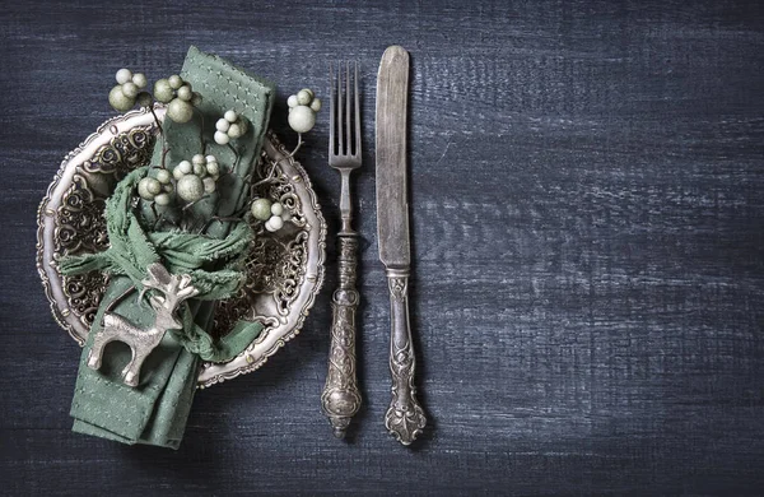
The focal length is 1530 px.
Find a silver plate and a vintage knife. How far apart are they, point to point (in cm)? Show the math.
Silver plate: at (266, 260), depth ≈ 88.0 cm
Vintage knife: at (396, 237), depth ≈ 88.1 cm
Gap in the image plane ≈ 7.6 cm
Depth gap = 88.1 - 88.0 = 0.1 cm
Total distance = √(gap in the image plane² + depth gap²) = √(7.6² + 0.1²) = 7.6 cm
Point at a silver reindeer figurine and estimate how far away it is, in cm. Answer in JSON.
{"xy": [139, 334], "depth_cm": 84.2}
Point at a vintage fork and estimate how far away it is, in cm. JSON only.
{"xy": [346, 256], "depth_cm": 87.8}
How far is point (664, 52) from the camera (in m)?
0.891
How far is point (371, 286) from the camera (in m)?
0.893
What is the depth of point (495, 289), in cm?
89.5
